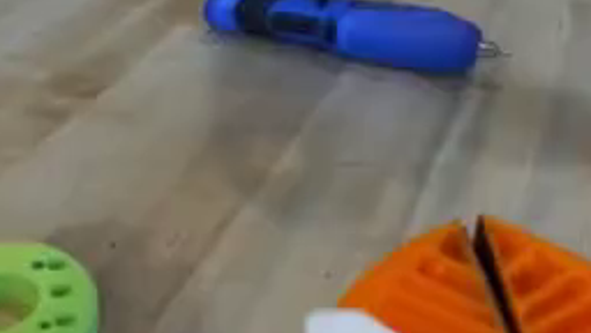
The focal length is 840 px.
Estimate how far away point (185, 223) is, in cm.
46.5
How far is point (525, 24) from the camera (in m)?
0.708
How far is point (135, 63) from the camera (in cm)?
61.2
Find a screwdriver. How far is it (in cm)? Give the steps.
Location: (416, 38)
Endpoints: (205, 1), (496, 52)
Size in the image = sqrt((496 - 205)^2 + (52 - 1)^2) = 295 px
Actual size: about 23.1 cm
Depth = focal length * actual size / size in the image = 840 * 23.1 / 295 = 65.8 cm
